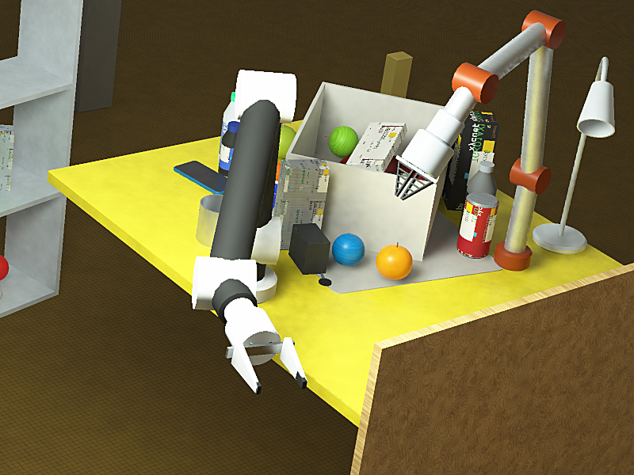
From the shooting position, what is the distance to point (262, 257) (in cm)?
322.0

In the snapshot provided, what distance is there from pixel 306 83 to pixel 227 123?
256.9 centimetres

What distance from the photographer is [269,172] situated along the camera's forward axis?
319.0 cm

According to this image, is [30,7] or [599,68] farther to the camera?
[30,7]

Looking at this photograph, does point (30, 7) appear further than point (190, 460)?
Yes

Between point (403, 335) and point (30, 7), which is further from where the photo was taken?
point (30, 7)

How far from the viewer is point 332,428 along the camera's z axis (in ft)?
14.226

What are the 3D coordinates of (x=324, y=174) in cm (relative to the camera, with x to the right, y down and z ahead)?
(1.5, -12.1, 339.4)

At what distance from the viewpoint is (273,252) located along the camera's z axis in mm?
3213

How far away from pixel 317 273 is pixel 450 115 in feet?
1.621

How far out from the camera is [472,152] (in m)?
3.662

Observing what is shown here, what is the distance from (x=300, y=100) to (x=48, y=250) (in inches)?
65.82

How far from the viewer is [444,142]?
3.053 meters

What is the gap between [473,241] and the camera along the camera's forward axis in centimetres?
351.2

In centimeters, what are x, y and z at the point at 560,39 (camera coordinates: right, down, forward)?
(45.0, -36.7, 325.3)

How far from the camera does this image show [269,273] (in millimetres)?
3292

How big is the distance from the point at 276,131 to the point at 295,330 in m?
0.362
